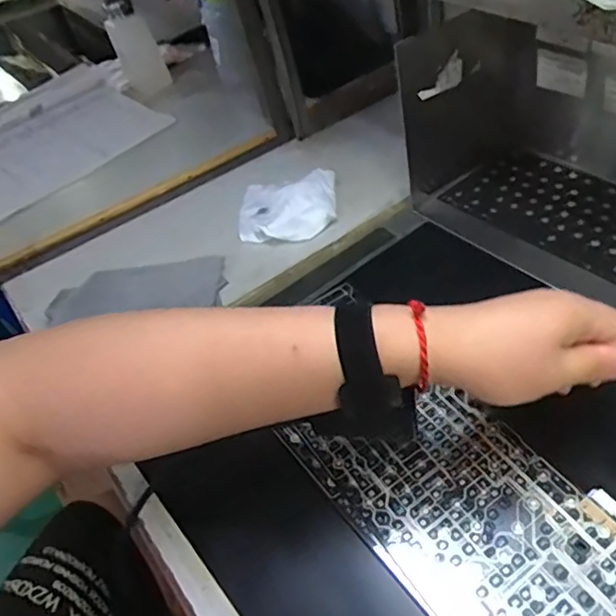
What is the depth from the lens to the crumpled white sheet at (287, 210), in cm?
61.1
